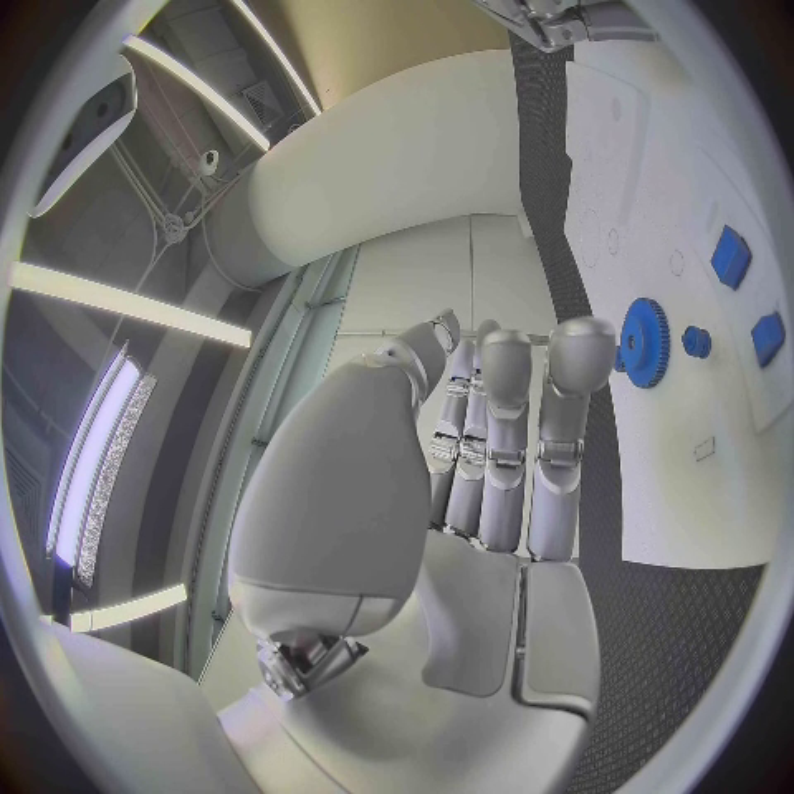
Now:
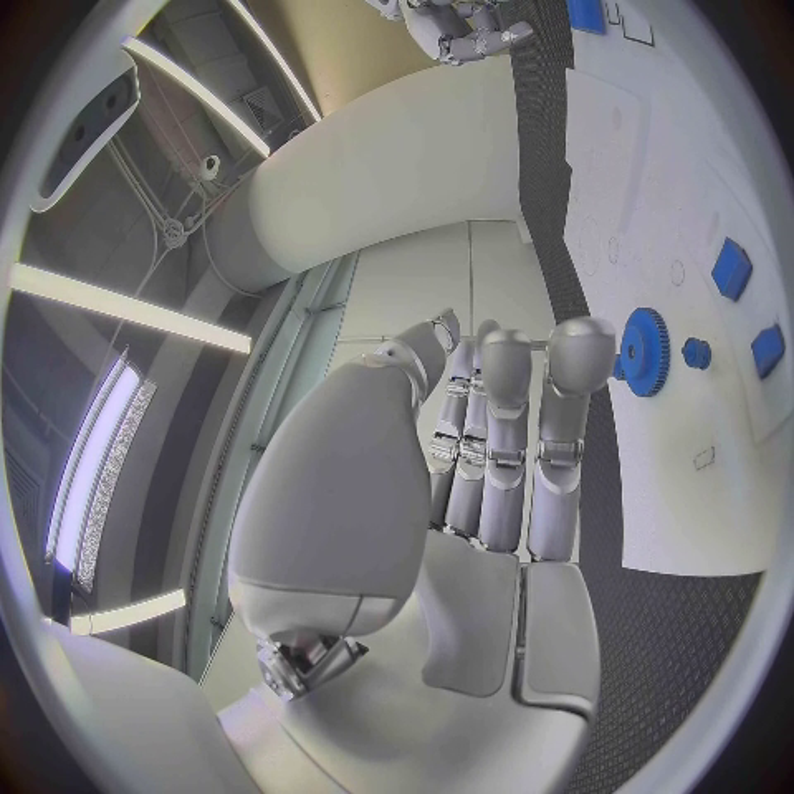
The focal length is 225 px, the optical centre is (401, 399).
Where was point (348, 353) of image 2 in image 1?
[348, 348]
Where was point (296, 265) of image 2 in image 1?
[297, 259]
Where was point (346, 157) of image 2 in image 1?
[346, 151]
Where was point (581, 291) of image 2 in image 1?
[581, 284]
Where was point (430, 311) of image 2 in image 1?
[430, 309]
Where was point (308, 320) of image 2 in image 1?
[308, 314]
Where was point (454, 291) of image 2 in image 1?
[454, 286]
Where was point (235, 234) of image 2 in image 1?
[235, 229]
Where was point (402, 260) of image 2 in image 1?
[403, 254]
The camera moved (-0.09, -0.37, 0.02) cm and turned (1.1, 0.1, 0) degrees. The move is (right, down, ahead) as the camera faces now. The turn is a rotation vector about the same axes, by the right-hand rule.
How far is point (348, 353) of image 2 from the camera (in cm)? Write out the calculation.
Match in image 1: (348, 348)
Lens distortion: too large to triangulate
Estimated depth ≈ 129.9 cm
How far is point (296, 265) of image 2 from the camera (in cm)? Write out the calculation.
Match in image 1: (297, 259)
Lens distortion: too large to triangulate
Estimated depth ≈ 147.2 cm
